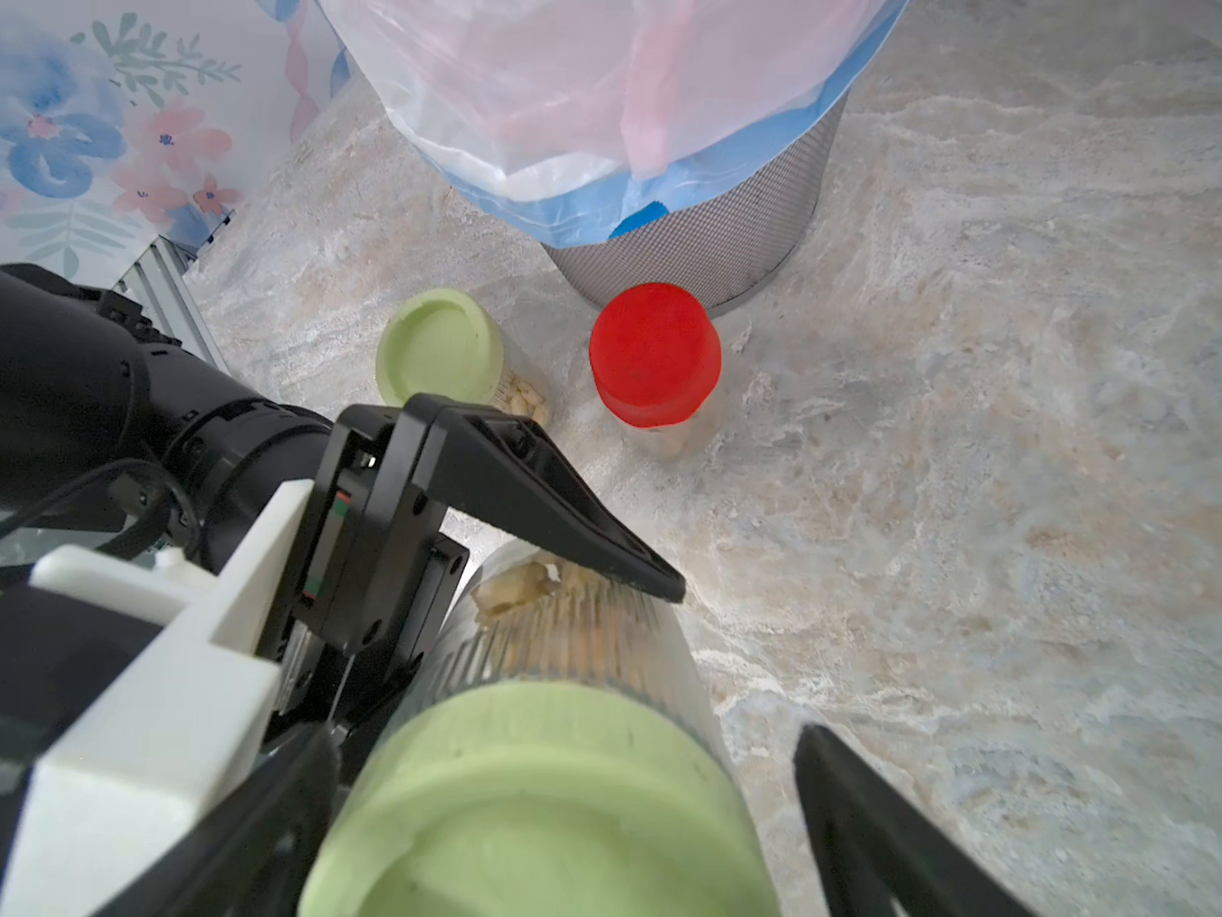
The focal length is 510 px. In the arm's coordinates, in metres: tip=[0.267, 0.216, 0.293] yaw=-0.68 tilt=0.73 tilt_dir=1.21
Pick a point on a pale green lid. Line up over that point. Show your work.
Pale green lid: pixel (541, 800)
Spot straight below the gripper: (576, 752)
Error right in the picture ~ 0.000 m
Error up in the picture ~ -0.001 m
Picture right, in the arm's axes = (cos(yaw), sin(yaw)) = (cos(-0.68), sin(-0.68)) = (0.778, -0.629)
Picture up, in the arm's axes = (-sin(yaw), cos(yaw)) = (0.629, 0.778)
Move = error right * picture right + error up * picture up = 0.000 * (0.778, -0.629) + (-0.001) * (0.629, 0.778) = (-0.001, -0.001) m
New position = tip + move = (0.267, 0.216) + (-0.001, -0.001) = (0.266, 0.215) m
Length of the move = sqrt((-0.001)**2 + (-0.001)**2) = 0.001 m
Lined up already (within 0.02 m)? 0.001 < 0.02, so yes
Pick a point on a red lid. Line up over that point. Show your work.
Red lid: pixel (653, 341)
Spot straight below the gripper: (576, 752)
Error right in the picture ~ -0.002 m
Error up in the picture ~ 0.146 m
Picture right, in the arm's axes = (cos(yaw), sin(yaw)) = (cos(-0.68), sin(-0.68)) = (0.778, -0.629)
Picture up, in the arm's axes = (-sin(yaw), cos(yaw)) = (0.629, 0.778)
Move = error right * picture right + error up * picture up = -0.002 * (0.778, -0.629) + 0.146 * (0.629, 0.778) = (0.090, 0.115) m
New position = tip + move = (0.267, 0.216) + (0.090, 0.115) = (0.357, 0.331) m
Length of the move = sqrt(0.090**2 + 0.115**2) = 0.146 m
Lined up already (within 0.02 m)? 0.146 >= 0.02, so no
